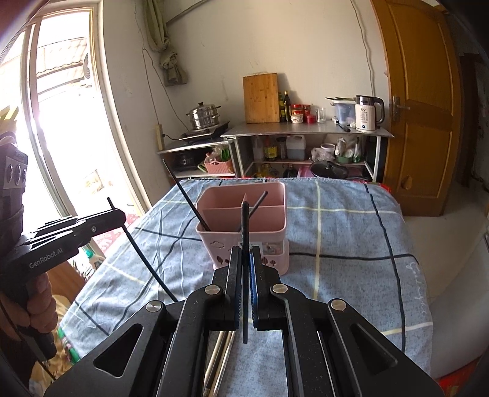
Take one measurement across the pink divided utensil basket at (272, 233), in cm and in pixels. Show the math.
Actual span ≈ 14.6 cm
Opposite edges: (198, 233), (285, 228)
Span in the image = sqrt((285 - 198)^2 + (233 - 228)^2) = 87 px
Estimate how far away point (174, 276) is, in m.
0.357
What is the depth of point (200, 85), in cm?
152.0
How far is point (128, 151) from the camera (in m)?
1.257
